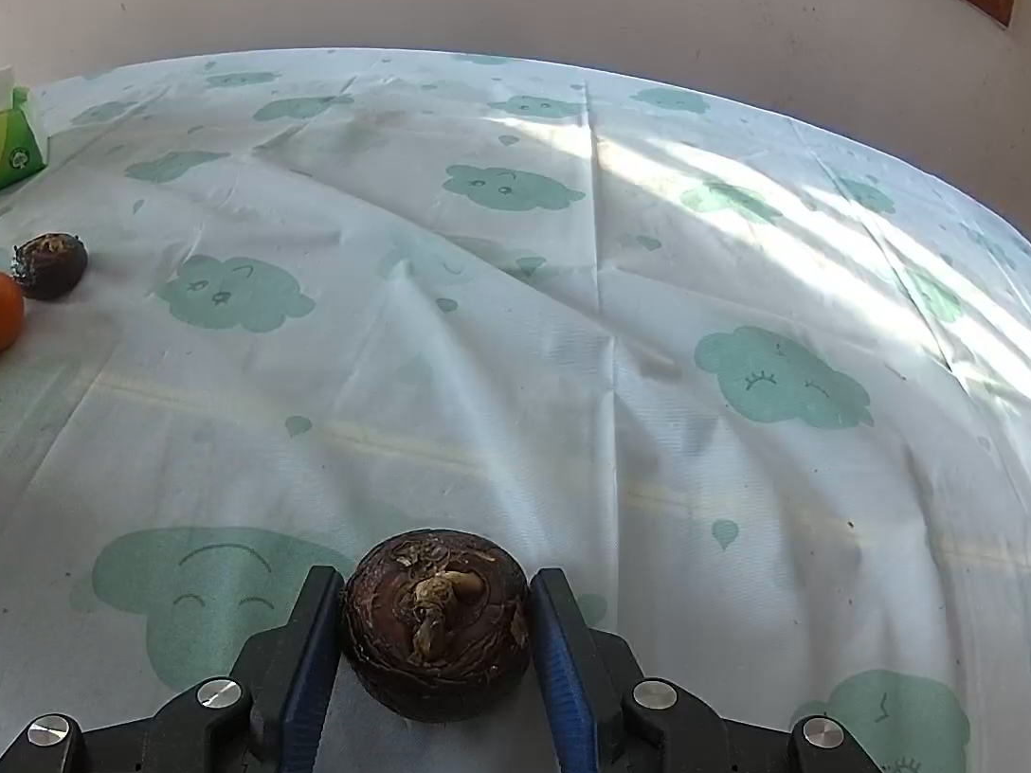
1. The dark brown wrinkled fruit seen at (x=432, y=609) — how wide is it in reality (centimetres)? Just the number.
3.5
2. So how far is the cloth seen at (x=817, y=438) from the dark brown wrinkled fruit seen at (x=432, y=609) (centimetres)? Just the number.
13.6
